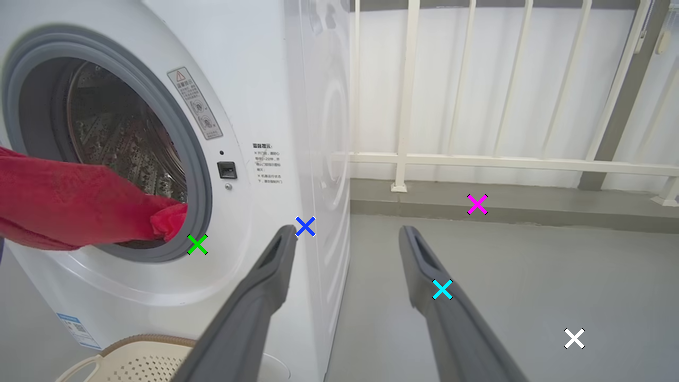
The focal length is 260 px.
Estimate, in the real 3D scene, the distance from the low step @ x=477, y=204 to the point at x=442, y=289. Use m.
1.207 meters
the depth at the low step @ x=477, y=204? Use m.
1.130 meters
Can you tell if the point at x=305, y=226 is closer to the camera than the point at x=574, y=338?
yes
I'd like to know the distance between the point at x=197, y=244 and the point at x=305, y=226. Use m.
0.194 meters
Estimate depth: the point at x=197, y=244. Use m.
0.406 meters
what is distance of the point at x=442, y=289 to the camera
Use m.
0.077 meters
